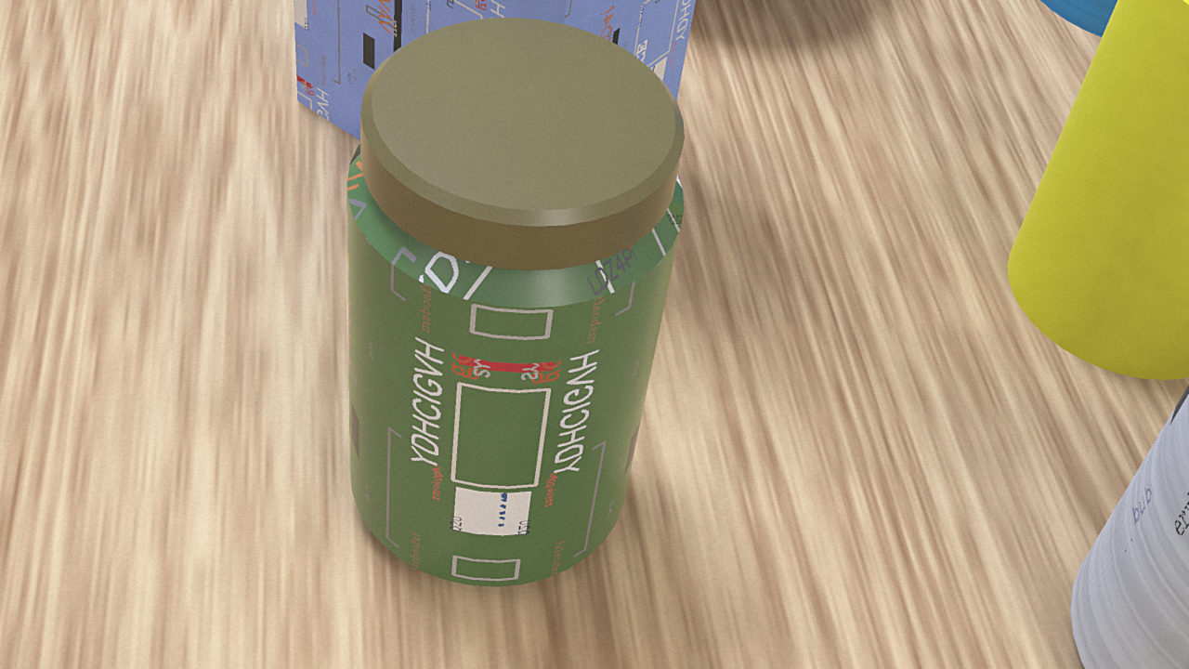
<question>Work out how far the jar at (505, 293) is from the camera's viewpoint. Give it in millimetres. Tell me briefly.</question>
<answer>It's roughly 280 millimetres from the lens.</answer>
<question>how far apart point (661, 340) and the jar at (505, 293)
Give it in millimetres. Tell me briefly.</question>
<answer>Straight line: 139 millimetres.</answer>
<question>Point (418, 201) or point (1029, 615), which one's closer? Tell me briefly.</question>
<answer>Looks like point (418, 201).</answer>
